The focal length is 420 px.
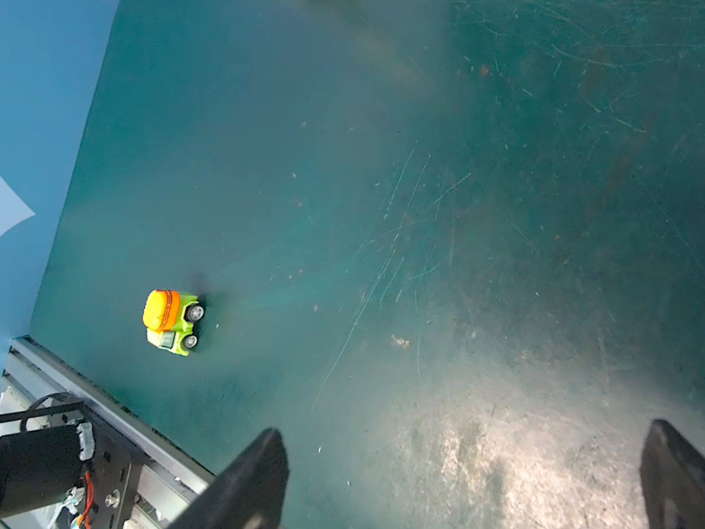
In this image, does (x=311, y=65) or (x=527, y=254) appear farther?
(x=311, y=65)

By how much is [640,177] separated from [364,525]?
0.774 feet

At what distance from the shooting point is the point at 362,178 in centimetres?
30.1

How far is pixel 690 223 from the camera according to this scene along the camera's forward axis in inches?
6.12

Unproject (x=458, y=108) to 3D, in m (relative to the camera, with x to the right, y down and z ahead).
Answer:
(0.066, -0.091, 0.249)

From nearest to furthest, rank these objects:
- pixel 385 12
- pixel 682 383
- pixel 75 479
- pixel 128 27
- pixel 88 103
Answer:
1. pixel 682 383
2. pixel 385 12
3. pixel 75 479
4. pixel 128 27
5. pixel 88 103

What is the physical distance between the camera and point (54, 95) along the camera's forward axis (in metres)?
0.702

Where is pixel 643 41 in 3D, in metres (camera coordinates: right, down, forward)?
(0.144, -0.103, 0.172)

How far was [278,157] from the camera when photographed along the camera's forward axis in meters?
0.374

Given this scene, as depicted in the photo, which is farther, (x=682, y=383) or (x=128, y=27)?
(x=128, y=27)

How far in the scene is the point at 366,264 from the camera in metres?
0.289

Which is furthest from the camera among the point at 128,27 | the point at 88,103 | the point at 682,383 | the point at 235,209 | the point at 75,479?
the point at 88,103

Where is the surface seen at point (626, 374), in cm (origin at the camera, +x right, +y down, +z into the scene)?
(12.1, 4.7, 17.1)

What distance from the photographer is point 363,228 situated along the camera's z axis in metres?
0.295

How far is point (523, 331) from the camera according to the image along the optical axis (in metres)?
0.207

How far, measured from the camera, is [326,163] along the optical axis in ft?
1.081

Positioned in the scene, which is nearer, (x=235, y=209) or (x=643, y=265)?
(x=643, y=265)

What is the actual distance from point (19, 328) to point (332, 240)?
0.623 m

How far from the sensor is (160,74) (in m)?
0.569

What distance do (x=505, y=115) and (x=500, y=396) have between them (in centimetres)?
14.5

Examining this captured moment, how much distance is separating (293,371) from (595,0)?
0.295m

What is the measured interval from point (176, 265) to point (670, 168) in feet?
1.424

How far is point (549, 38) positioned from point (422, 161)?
103 millimetres
